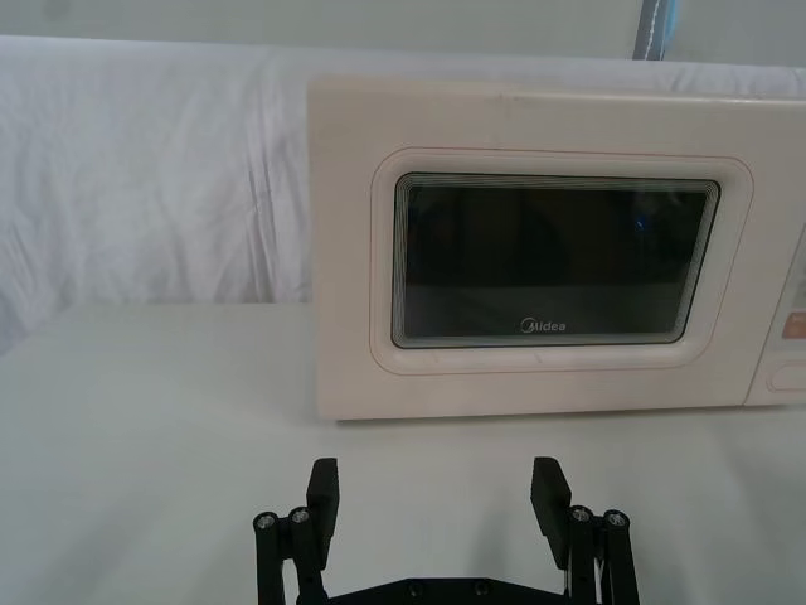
Measure longest side of the microwave door. In centimetres, please. Leave out the unit. 22.9
